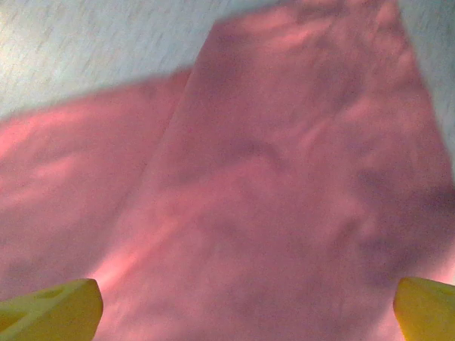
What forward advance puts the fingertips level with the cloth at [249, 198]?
Estimated 0.118 metres.
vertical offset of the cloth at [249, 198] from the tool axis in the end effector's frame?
You'd move 0.031 metres down.
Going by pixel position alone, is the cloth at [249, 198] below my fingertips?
No.
